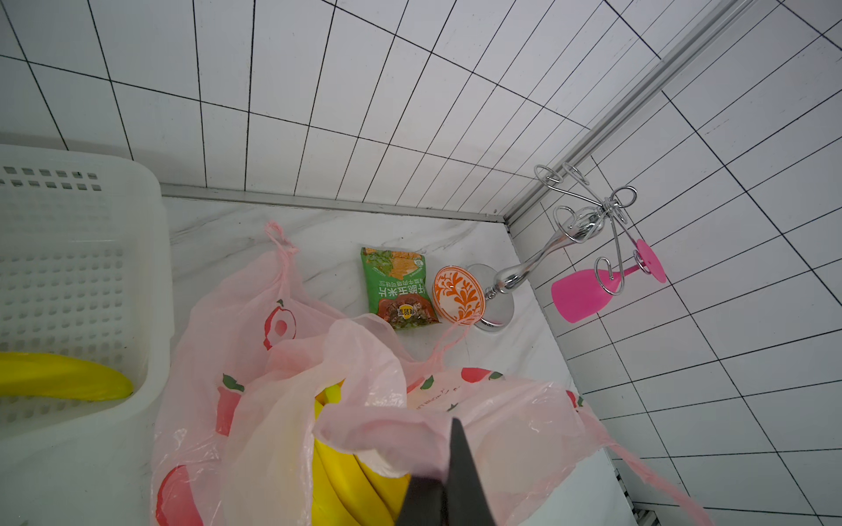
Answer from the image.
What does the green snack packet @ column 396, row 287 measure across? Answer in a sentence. Side to side, the width of the green snack packet @ column 396, row 287 is about 11.2cm.
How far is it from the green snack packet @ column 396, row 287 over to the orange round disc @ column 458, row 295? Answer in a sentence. The distance of the green snack packet @ column 396, row 287 from the orange round disc @ column 458, row 295 is about 14.0cm.
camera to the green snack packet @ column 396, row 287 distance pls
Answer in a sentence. By my estimate, the green snack packet @ column 396, row 287 is 52.0cm from the camera.
